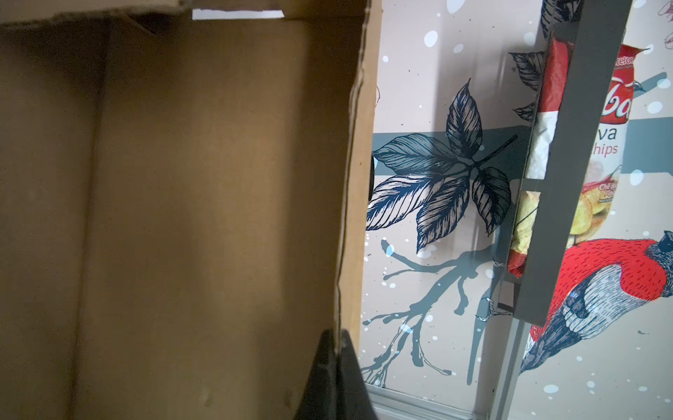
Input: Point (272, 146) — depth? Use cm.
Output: 12.3 cm
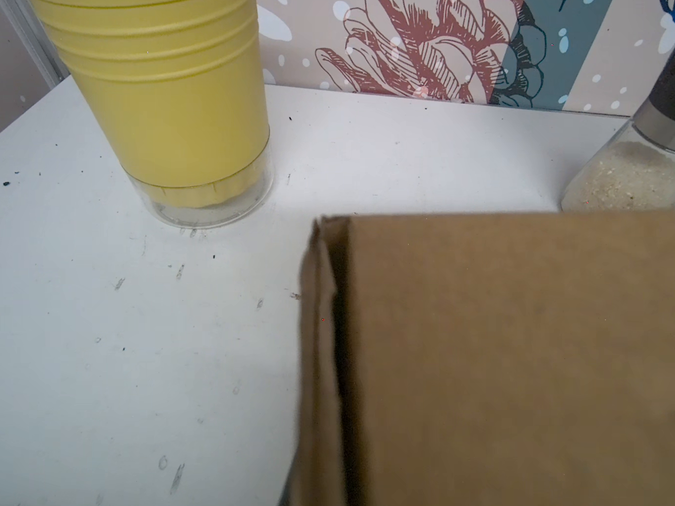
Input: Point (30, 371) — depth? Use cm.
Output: 18.9 cm
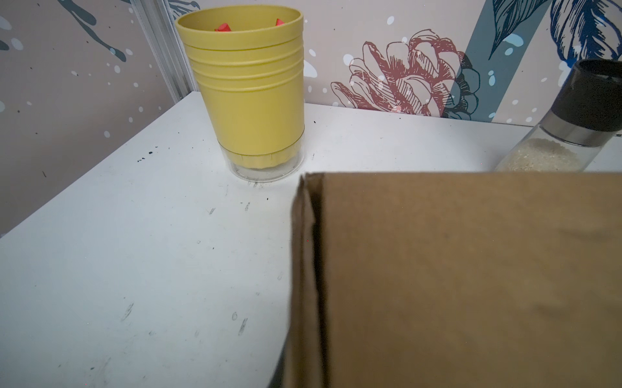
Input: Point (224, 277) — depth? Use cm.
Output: 20.1 cm
